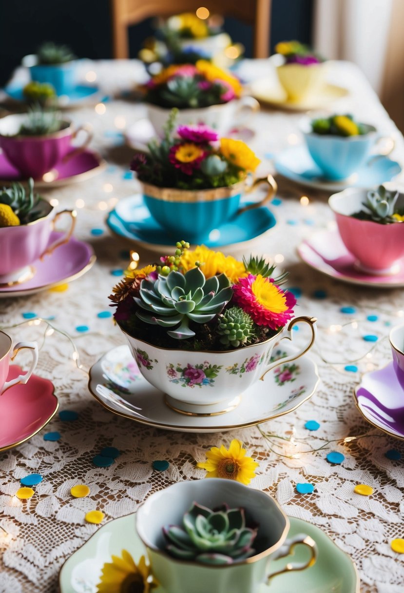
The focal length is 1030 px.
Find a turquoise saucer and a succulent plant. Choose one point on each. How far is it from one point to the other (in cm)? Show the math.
Turquoise saucer: pixel (161, 240), depth ≈ 90.0 cm
Succulent plant: pixel (182, 301), depth ≈ 62.9 cm
Difference in the image plane ≈ 5.7 cm
Depth difference = 90.0 − 62.9 = 27.1 cm
Distance = √(difference in the image plane² + depth difference²) = √(5.7² + 27.1²) = 27.7 cm
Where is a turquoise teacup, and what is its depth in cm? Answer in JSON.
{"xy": [200, 207], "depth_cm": 86.8}
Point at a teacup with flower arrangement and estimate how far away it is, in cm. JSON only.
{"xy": [204, 325], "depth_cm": 63.8}
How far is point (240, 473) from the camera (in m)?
0.61
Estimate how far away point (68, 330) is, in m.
0.78
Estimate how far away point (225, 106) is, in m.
1.07
